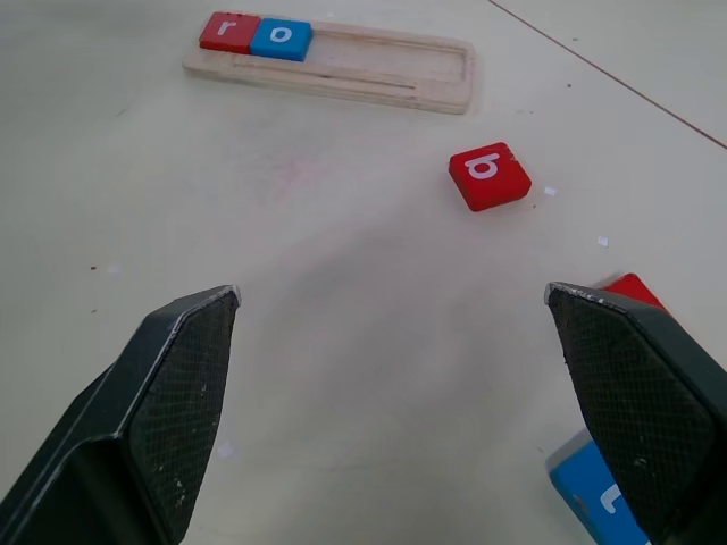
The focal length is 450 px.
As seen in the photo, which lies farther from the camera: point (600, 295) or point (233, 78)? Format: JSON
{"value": "point (233, 78)"}

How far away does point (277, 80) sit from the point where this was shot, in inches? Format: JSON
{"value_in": 10.1}

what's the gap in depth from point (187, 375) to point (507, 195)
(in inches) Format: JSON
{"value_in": 5.2}

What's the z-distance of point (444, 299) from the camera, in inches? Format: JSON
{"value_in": 7.0}

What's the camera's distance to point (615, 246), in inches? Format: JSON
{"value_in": 7.5}

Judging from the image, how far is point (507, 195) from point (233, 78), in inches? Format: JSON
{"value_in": 6.7}

